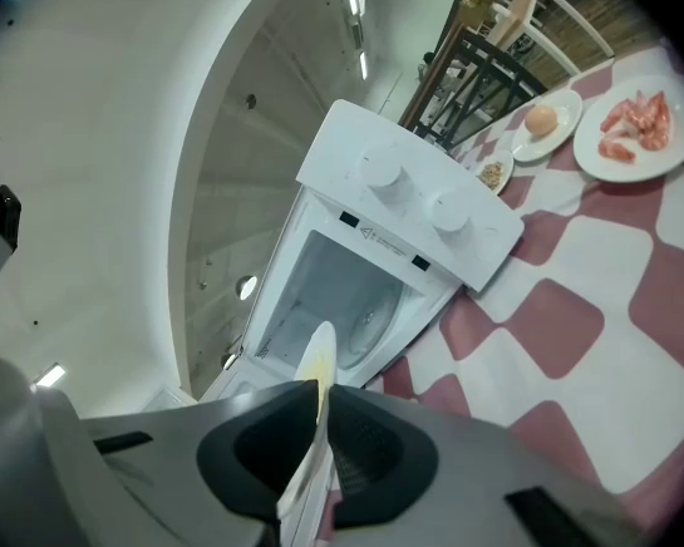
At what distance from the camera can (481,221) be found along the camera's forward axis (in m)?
0.164

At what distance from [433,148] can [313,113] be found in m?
4.230

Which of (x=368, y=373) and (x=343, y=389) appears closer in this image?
(x=343, y=389)

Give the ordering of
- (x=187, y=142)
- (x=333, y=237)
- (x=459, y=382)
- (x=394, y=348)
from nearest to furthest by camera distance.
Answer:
(x=459, y=382)
(x=333, y=237)
(x=394, y=348)
(x=187, y=142)

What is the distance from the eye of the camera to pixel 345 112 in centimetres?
14.8

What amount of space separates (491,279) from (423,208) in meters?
0.121

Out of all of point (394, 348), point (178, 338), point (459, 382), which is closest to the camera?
point (459, 382)

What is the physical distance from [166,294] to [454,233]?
2256mm

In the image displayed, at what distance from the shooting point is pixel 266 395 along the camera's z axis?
74 millimetres

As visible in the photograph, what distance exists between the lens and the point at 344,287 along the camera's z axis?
0.520 m

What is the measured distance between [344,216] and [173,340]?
2.725 meters

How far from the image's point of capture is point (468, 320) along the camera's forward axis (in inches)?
7.83

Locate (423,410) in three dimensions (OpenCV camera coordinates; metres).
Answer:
(0.035, 0.056, 0.065)

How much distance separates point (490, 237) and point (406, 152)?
0.116 m

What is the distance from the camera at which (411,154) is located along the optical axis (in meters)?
0.154

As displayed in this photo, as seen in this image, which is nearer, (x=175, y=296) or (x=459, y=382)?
(x=459, y=382)

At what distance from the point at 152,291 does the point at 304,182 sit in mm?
2436

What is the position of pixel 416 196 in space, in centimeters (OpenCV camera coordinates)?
(6.9, -7.1, 16.7)

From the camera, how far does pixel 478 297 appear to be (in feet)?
0.663

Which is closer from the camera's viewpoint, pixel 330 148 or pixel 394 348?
pixel 330 148

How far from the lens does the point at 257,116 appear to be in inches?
81.64

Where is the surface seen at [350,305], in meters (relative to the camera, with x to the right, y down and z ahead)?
(0.026, 0.091, 0.536)

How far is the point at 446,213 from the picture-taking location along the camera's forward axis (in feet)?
0.517
